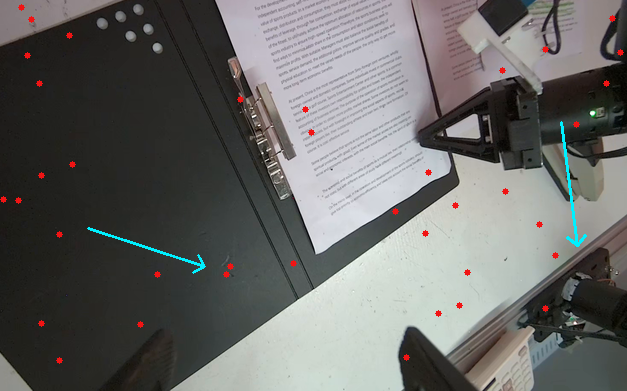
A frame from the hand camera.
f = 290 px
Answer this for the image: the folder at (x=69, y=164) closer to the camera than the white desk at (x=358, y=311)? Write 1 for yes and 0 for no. 1
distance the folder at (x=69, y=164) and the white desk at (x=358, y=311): 33.0 cm.
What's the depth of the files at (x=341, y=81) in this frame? 30.6 cm.
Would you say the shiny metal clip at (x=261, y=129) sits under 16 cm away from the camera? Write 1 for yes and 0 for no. 0
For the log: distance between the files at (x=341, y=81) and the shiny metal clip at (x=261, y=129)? 10.2 cm.
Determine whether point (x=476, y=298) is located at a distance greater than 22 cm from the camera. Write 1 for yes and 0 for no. 1
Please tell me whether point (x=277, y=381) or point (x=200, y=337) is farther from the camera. Point (x=277, y=381).
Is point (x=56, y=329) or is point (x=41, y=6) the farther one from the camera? Point (x=56, y=329).
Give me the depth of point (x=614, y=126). 28.0 cm.
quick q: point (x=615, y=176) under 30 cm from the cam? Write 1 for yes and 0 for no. 0
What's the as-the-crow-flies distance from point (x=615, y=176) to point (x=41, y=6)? 81.3 cm.
